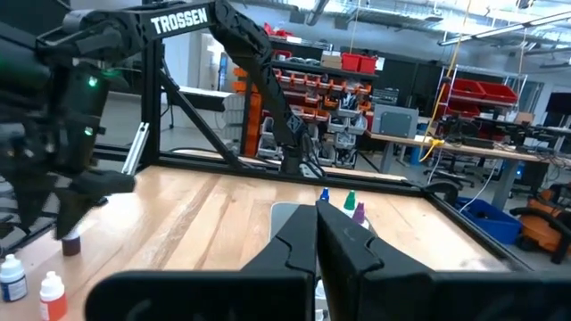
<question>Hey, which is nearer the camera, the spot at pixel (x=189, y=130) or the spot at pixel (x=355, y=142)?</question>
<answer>The spot at pixel (x=355, y=142) is closest.</answer>
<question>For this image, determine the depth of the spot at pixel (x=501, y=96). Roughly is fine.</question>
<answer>The spot at pixel (x=501, y=96) sits about 3.3 m away.</answer>
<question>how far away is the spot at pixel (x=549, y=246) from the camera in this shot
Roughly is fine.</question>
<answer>Roughly 2.3 m from the viewpoint.</answer>
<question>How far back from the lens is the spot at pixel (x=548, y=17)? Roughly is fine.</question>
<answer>About 4.1 m.</answer>
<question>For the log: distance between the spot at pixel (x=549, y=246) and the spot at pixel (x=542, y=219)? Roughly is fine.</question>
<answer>I'd say 0.2 m.</answer>
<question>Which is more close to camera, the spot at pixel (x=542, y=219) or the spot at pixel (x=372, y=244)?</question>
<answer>The spot at pixel (x=372, y=244) is nearer the lens.</answer>
